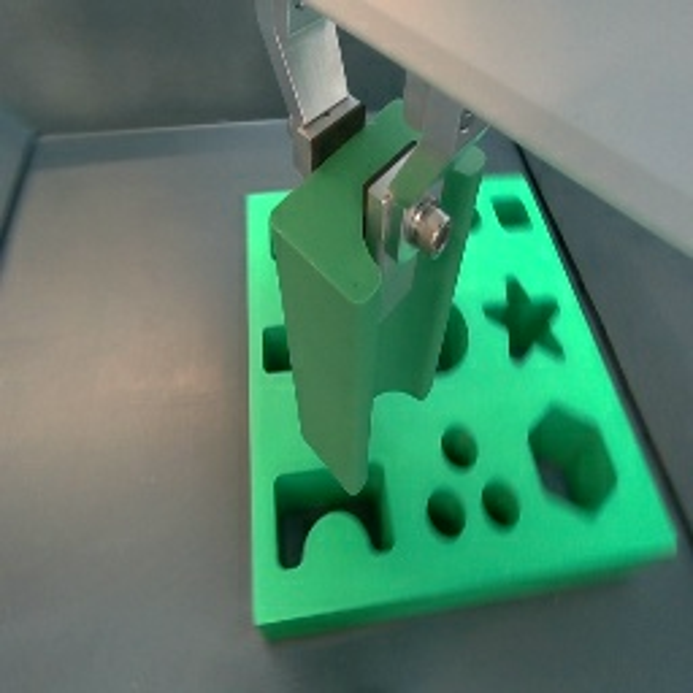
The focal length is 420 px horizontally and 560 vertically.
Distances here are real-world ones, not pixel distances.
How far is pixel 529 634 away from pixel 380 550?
9.6cm

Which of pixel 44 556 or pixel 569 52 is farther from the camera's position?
pixel 44 556

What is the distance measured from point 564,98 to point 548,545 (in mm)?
208

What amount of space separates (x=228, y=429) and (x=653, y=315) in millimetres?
322

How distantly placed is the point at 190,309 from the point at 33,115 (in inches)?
9.60

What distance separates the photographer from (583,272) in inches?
14.31

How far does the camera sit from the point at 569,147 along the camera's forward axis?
0.218 ft

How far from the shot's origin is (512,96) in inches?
2.72

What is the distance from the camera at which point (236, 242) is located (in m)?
0.370

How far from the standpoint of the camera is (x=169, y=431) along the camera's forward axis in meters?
0.294

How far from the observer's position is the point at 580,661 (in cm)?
24.6

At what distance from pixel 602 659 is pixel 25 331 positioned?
1.409 ft

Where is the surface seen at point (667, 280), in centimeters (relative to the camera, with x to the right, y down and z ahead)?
(24.7, -3.7, 31.5)

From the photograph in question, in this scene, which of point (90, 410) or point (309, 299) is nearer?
point (309, 299)

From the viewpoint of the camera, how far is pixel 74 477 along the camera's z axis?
0.277m

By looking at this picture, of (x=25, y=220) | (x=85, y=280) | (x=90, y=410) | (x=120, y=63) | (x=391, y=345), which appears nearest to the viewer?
(x=391, y=345)

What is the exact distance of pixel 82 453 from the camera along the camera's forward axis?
0.932 ft

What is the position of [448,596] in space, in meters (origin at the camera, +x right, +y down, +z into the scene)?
(0.058, 0.099, 0.222)

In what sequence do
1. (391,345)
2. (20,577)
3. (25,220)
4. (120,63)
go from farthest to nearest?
(120,63)
(25,220)
(20,577)
(391,345)

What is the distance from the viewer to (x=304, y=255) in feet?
0.377

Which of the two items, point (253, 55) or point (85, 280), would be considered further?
point (253, 55)

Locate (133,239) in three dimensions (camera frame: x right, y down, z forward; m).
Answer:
(-0.178, -0.070, 0.366)

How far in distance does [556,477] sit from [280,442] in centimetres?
19.1
